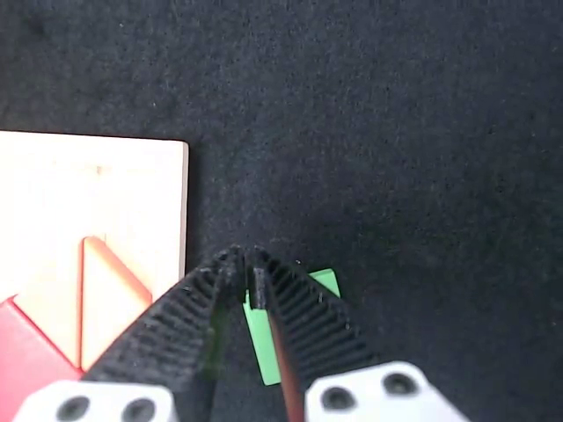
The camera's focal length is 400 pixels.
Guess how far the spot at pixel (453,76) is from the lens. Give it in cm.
15.4 cm
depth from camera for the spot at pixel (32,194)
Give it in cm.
15.3 cm
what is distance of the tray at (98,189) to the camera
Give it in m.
0.152 m
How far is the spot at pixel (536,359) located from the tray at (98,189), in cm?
18.4 cm
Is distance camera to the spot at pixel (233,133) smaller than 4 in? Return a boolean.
false
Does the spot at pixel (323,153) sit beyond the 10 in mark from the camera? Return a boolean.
false
